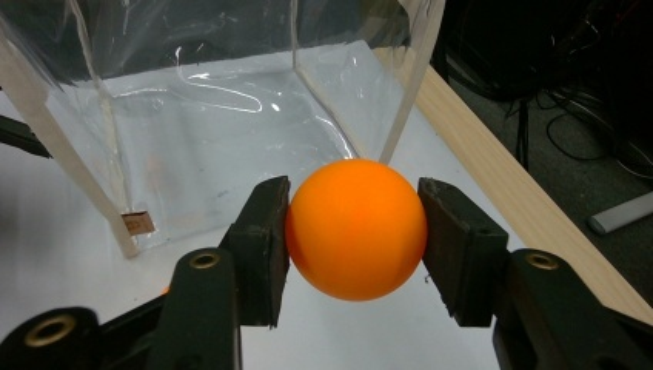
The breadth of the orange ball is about 39 mm.
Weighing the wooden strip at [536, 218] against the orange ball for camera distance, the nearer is the orange ball.
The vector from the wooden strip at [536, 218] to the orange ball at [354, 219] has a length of 376 mm.
